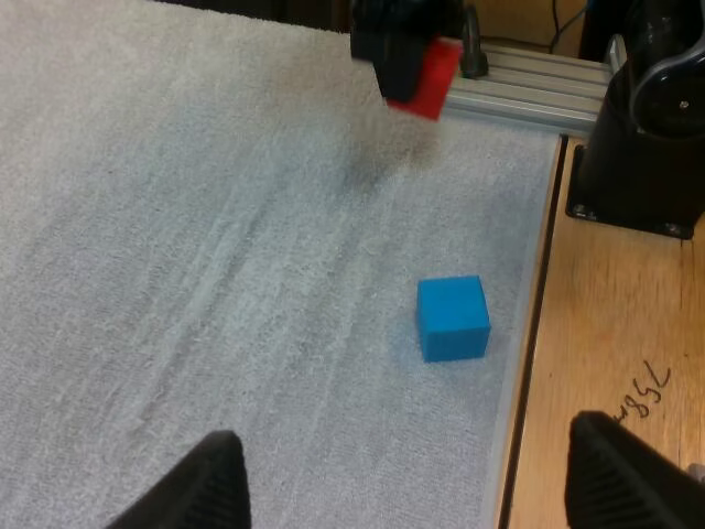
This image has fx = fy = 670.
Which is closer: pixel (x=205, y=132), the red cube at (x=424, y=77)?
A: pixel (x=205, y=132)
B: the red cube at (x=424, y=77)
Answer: B
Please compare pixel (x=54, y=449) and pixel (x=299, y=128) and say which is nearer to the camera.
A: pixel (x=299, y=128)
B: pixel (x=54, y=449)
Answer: B
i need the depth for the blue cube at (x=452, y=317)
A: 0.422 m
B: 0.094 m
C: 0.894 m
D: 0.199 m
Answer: A
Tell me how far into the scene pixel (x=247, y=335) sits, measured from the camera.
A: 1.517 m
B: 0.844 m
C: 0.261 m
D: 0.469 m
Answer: D
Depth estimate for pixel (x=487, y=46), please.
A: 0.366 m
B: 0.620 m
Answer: B
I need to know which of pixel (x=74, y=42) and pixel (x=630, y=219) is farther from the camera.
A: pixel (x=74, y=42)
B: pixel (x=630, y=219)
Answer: A
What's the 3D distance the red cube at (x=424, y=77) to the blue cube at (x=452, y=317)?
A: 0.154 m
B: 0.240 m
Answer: A
